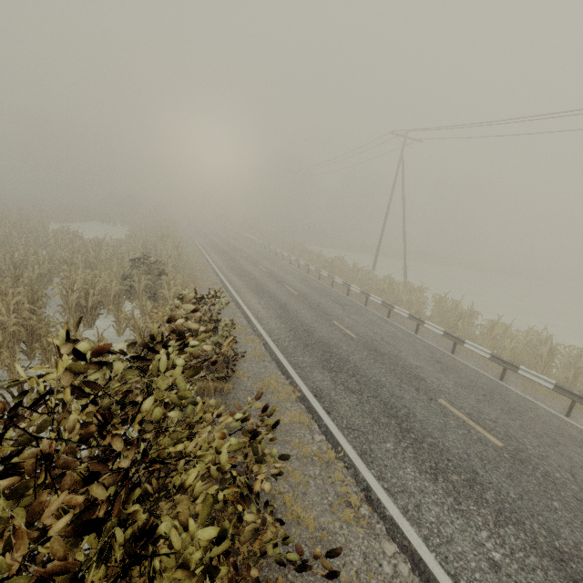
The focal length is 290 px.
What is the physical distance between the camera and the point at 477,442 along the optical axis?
22.4ft

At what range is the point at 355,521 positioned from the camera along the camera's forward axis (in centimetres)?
488

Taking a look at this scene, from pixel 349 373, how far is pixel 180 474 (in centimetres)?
659

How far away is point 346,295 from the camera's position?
19.2 meters

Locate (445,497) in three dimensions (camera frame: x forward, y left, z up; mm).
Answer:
(5312, -2814, -3760)

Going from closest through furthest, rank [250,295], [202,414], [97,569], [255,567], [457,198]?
1. [97,569]
2. [202,414]
3. [255,567]
4. [250,295]
5. [457,198]

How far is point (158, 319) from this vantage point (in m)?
3.44

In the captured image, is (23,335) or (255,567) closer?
(255,567)

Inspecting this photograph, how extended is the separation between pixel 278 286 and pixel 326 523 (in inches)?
552

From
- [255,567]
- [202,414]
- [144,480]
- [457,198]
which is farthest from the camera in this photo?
[457,198]

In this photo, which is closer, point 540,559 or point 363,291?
point 540,559

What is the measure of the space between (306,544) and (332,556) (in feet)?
7.44

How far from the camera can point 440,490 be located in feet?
17.9

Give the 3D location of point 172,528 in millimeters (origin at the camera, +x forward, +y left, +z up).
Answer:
(2029, 828, -1652)

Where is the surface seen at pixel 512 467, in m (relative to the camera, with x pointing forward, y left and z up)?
(6.19, -4.69, -3.74)

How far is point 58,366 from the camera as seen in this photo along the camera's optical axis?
2080 mm

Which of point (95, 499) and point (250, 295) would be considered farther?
point (250, 295)

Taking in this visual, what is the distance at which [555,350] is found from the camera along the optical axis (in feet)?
33.8

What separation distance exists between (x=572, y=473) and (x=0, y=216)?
32.3 m

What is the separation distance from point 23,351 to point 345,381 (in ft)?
29.7

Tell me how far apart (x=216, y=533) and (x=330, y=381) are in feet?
22.4

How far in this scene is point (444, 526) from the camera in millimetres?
4816
